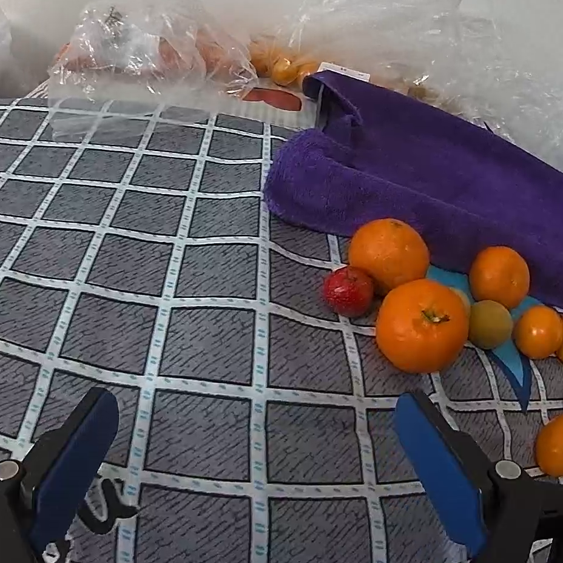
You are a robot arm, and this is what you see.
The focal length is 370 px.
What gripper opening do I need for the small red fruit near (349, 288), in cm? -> 2.3
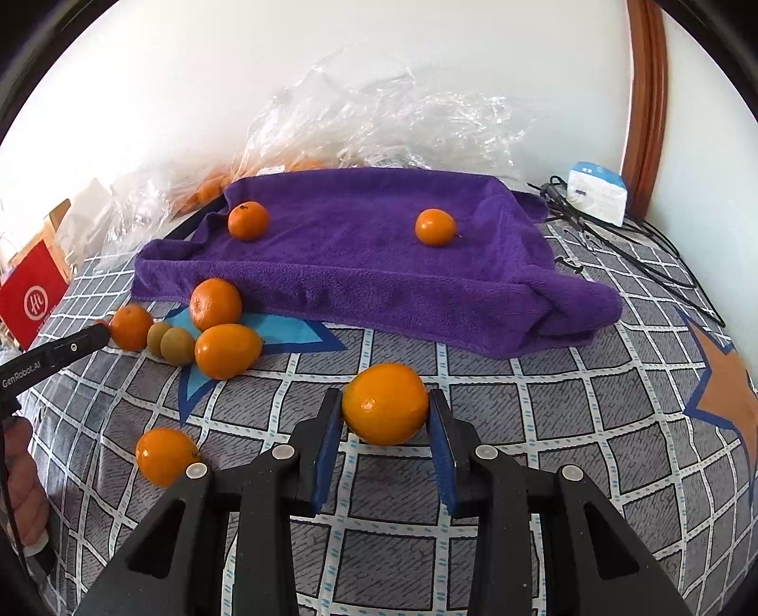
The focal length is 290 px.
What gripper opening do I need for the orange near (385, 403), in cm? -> 3.2
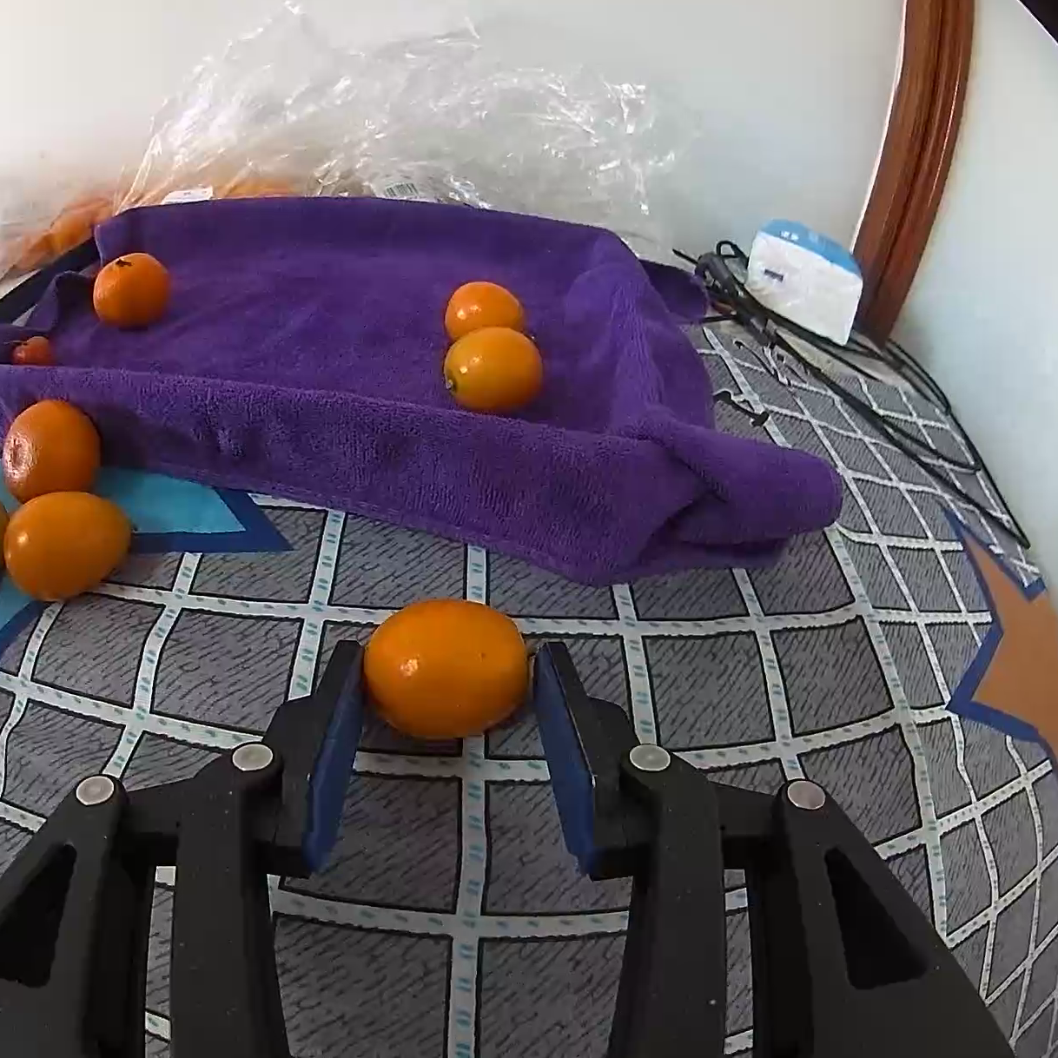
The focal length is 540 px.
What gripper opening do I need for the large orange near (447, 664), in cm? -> 3.3
